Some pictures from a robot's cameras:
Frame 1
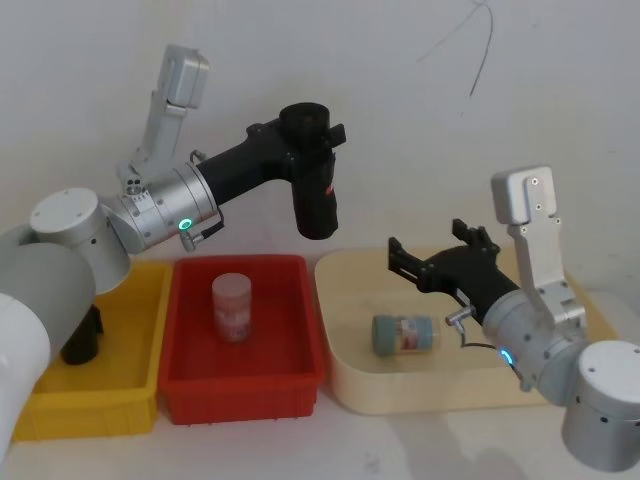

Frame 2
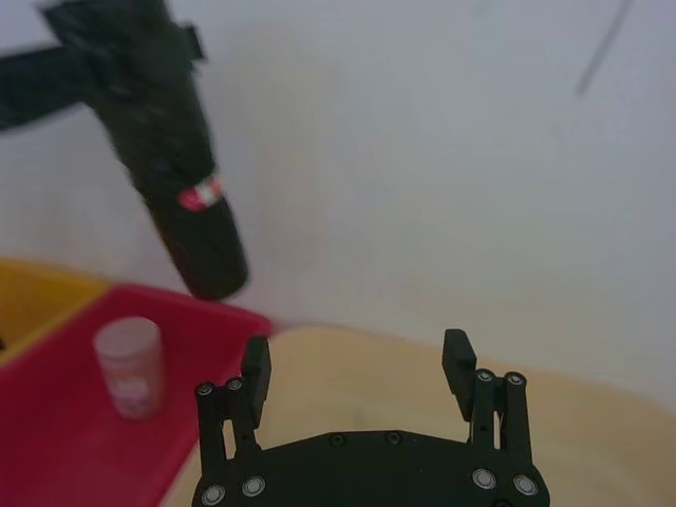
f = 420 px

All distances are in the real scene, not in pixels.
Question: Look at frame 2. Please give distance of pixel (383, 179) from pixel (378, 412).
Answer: 22.2 cm

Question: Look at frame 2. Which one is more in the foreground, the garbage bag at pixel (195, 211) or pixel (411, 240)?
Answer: the garbage bag at pixel (195, 211)

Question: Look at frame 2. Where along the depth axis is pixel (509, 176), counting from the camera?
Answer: 30.1 cm

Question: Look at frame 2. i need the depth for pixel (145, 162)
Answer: 18.8 cm

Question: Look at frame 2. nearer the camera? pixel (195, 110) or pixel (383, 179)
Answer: pixel (195, 110)

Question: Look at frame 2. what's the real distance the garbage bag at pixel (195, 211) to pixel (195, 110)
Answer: 5.0 cm

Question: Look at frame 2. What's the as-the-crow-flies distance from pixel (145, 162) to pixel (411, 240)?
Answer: 21.9 cm

